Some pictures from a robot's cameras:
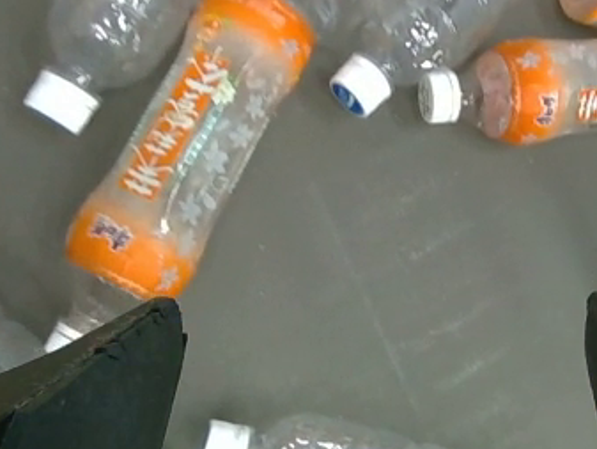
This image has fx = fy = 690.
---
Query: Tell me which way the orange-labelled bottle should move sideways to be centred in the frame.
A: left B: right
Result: A
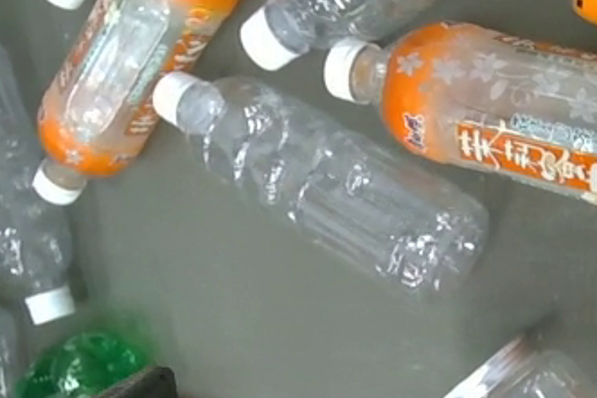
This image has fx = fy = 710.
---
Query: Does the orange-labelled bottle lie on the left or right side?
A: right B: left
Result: B
